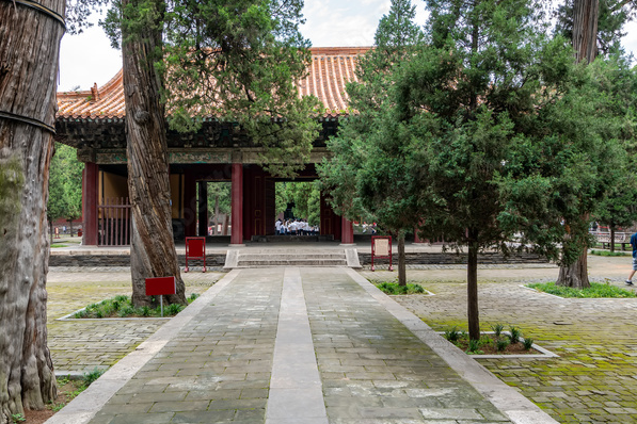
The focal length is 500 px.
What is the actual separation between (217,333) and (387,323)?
7.33ft

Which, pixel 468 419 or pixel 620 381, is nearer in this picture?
pixel 468 419

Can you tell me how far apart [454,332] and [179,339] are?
3.15m

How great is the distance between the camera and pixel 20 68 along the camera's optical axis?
330 centimetres

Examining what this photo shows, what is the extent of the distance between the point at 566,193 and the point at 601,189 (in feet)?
1.28

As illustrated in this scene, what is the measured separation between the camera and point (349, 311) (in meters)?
7.52

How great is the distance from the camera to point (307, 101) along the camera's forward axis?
7876mm

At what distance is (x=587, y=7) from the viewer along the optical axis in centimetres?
974

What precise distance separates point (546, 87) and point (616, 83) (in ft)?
18.6

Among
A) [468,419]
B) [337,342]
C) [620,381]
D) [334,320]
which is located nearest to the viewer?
[468,419]

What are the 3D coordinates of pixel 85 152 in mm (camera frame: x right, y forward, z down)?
(-7598, 16047, -1937)

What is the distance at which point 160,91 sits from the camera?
25.0 feet

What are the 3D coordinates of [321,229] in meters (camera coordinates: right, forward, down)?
(0.10, 20.80, 0.71)

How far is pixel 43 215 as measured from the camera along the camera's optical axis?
3616 mm

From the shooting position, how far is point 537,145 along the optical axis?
4.65 m

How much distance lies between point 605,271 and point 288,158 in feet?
35.2

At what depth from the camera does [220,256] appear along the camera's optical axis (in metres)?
15.2

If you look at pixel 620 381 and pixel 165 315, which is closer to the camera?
pixel 620 381

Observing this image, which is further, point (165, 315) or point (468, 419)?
point (165, 315)

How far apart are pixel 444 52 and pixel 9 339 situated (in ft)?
14.3

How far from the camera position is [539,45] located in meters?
4.80

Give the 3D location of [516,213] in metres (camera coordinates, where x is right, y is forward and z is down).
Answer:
(1.78, 4.61, 0.01)

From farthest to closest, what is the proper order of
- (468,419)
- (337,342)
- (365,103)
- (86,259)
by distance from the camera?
(86,259) > (365,103) > (337,342) > (468,419)
